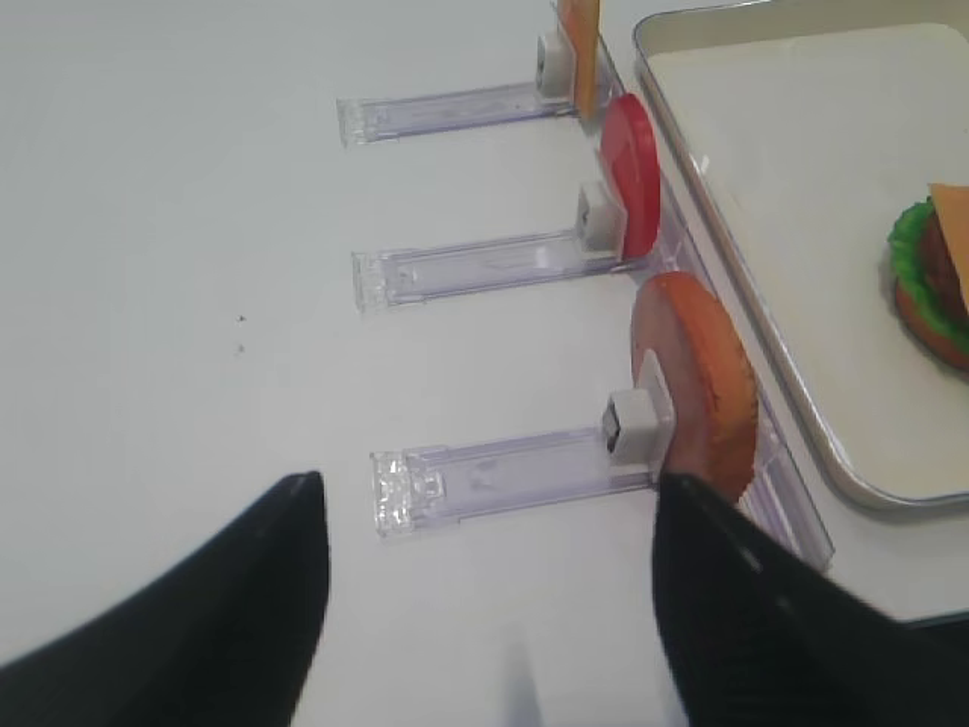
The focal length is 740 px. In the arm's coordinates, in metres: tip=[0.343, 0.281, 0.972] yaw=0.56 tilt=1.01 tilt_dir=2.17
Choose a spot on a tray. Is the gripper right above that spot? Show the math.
Tray: at (812, 117)
Where the gripper would land: (524, 719)
Offset right in the picture ≈ 0.198 m
Offset up in the picture ≈ 0.341 m
Picture right, in the arm's axes = (cos(yaw), sin(yaw)) = (cos(0.56), sin(0.56)) = (0.847, 0.531)
Picture up, in the arm's axes = (-sin(yaw), cos(yaw)) = (-0.531, 0.847)
Move = offset right × picture right + offset up × picture up = 0.198 × (0.847, 0.531) + 0.341 × (-0.531, 0.847) = (-0.013, 0.394) m
New position = tip + move = (0.343, 0.281) + (-0.013, 0.394) = (0.330, 0.675) m
Distance to move = √((-0.013)² + 0.394²) = 0.394 m
Lined up (within 0.02 m)? 0.394 ≥ 0.02, so no
